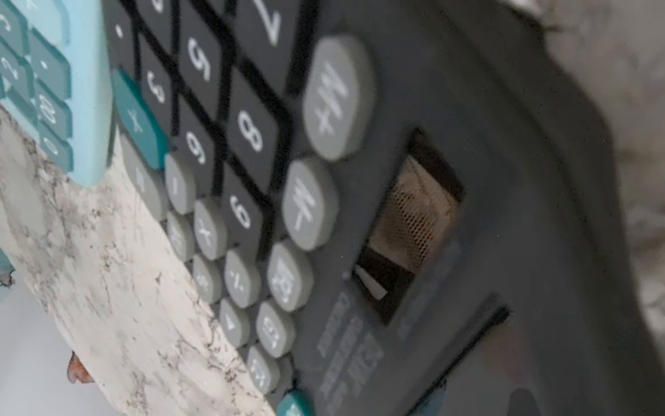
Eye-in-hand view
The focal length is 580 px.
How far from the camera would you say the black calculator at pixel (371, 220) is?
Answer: 85 mm.
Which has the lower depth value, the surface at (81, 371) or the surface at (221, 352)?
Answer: The surface at (221, 352).
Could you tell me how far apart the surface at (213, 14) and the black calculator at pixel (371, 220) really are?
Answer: 44 mm.
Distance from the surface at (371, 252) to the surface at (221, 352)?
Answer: 167 mm.
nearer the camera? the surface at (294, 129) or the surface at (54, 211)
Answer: The surface at (294, 129).
